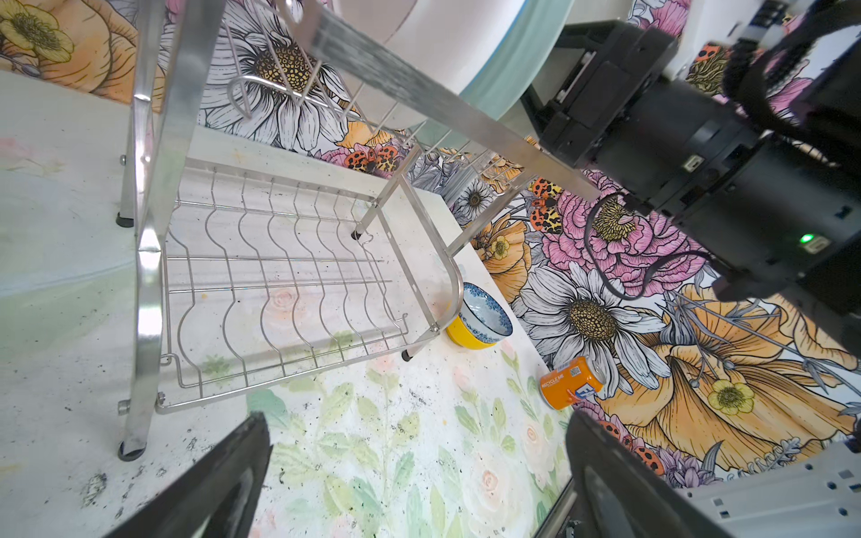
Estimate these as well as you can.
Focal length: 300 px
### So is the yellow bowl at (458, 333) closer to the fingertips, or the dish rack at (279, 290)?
Closer one's the dish rack.

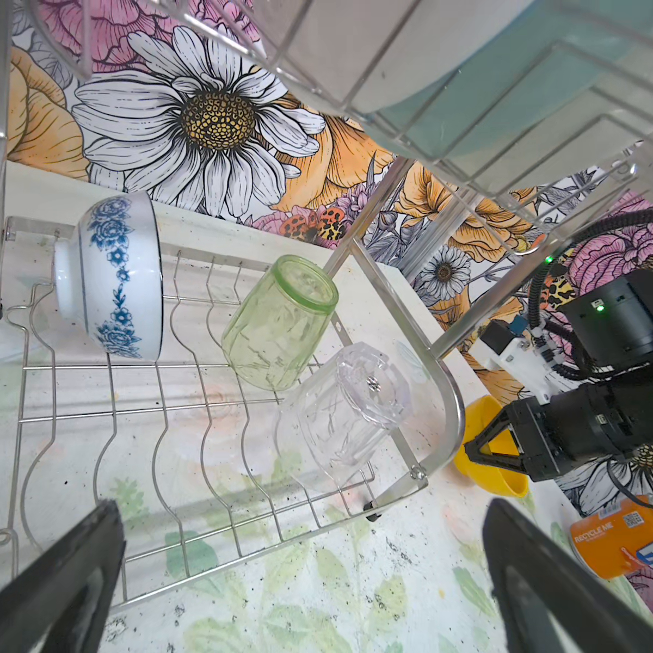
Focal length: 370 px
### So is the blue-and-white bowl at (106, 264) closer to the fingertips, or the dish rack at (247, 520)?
Closer one's the blue-and-white bowl.

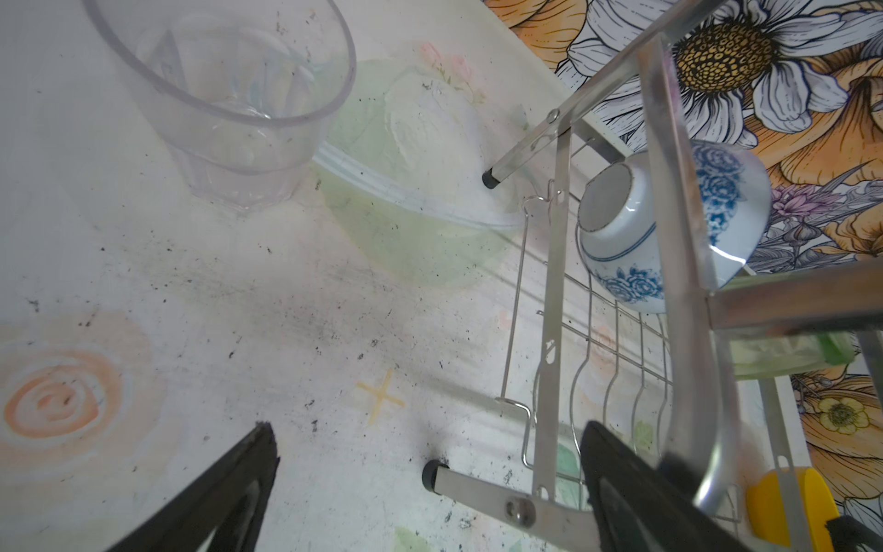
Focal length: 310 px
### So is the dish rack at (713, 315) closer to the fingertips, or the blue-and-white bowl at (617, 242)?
Closer one's the dish rack.

